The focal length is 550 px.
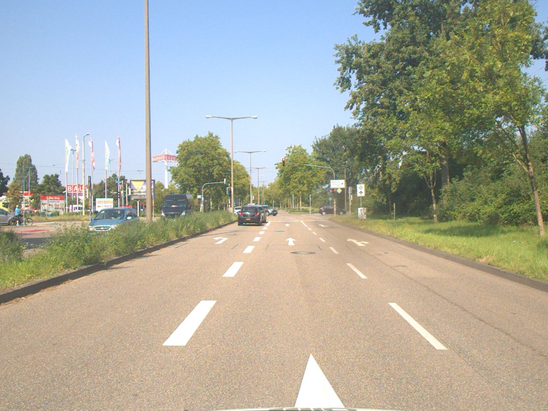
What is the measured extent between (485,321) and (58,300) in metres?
6.36

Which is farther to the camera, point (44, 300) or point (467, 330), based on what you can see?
point (44, 300)

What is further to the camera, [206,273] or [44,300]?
[206,273]

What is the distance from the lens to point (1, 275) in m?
9.29

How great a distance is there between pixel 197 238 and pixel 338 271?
13.1 m

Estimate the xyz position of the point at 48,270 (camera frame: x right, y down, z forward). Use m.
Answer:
(-4.30, 1.18, 10.60)

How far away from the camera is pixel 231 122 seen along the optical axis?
188ft

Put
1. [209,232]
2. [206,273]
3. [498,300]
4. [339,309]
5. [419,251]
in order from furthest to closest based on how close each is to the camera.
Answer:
[209,232]
[419,251]
[206,273]
[498,300]
[339,309]

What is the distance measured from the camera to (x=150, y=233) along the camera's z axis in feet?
59.0

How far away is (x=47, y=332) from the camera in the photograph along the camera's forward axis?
21.4 ft

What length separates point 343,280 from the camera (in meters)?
11.3

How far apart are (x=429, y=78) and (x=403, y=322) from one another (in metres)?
14.2

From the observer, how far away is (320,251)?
1851 cm

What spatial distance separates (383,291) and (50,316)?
5579 millimetres

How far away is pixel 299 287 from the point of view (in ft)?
34.4

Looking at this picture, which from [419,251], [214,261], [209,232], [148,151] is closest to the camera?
[214,261]

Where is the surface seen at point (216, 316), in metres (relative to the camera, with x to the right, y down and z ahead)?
(-0.80, 1.47, 7.70)

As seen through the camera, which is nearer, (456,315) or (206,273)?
(456,315)

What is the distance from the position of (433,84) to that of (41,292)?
14.6m

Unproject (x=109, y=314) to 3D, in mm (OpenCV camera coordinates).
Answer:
(-2241, 1413, 7589)

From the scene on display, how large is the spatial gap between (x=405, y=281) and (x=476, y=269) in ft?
10.2

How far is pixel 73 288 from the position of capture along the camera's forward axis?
9.98 m

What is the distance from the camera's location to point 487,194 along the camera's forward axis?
31504 mm
